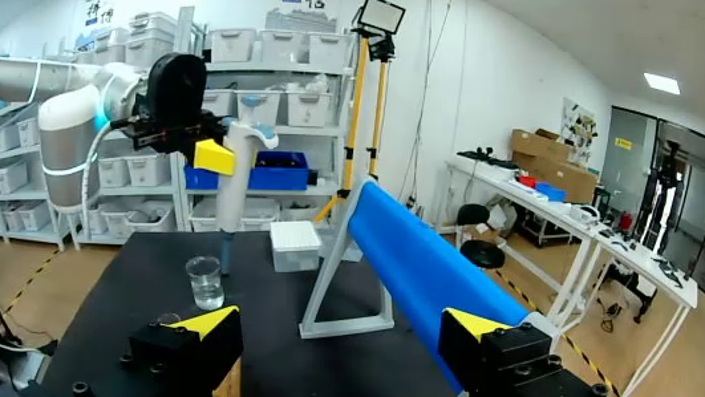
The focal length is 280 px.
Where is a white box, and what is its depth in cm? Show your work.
Location: (295, 243)
Edges: (272, 248), (322, 244)
Span in pixels = √((322 - 272)² + (248 - 244)²) = 50 px
Physical span ≈ 10.9 cm
Depth = focal length · physical span / span in pixels = 280 · 10.9 / 50 = 61.0 cm
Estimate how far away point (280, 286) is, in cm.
55.6
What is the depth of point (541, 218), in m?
2.574
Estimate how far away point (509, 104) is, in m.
2.665
